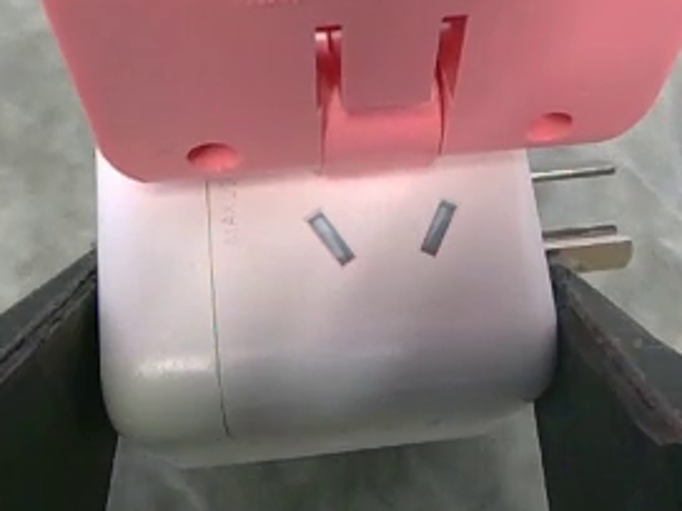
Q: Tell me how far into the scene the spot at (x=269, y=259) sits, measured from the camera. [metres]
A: 0.123 m
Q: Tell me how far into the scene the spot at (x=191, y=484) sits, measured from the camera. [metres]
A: 0.171 m
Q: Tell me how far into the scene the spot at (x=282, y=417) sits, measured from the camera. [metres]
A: 0.124 m
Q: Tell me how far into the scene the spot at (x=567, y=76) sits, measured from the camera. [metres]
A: 0.103 m
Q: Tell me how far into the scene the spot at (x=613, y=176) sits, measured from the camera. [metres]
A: 0.198 m
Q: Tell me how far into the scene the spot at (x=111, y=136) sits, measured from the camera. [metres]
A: 0.105 m
